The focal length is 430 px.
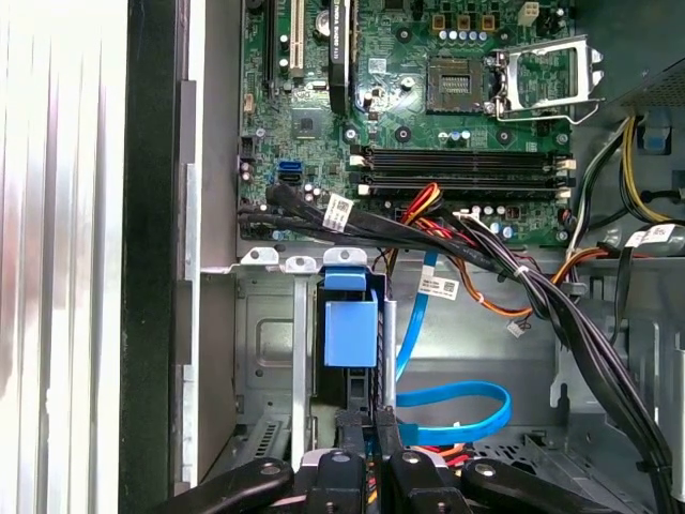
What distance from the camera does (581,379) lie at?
0.268 metres

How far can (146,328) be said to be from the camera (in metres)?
0.154

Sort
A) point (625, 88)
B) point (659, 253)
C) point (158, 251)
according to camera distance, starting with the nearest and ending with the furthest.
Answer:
point (158, 251) → point (659, 253) → point (625, 88)

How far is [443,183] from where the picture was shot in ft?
0.992

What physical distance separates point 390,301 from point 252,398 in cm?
18.6

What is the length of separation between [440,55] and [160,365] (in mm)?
285

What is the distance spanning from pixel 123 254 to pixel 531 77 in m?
0.302

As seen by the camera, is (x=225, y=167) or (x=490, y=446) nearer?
(x=225, y=167)

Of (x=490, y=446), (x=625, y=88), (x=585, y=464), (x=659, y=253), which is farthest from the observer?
(x=490, y=446)

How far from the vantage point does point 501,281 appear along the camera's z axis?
261mm

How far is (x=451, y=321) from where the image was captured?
0.328 metres

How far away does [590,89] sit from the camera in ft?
0.947

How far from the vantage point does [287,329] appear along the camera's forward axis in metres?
0.324

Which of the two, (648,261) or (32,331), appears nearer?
(648,261)

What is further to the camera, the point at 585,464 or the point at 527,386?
the point at 527,386

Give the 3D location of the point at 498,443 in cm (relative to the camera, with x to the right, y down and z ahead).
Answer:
(11.9, 13.7, 31.7)

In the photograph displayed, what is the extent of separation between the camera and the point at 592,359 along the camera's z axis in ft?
0.685

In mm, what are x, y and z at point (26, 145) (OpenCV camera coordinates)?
(-246, -91, 329)

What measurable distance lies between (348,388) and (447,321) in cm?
17.2

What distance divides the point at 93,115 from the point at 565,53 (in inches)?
14.17

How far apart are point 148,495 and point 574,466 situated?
0.270m

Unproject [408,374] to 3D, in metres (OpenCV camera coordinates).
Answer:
(0.052, 0.087, 0.327)

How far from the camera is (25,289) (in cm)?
32.8
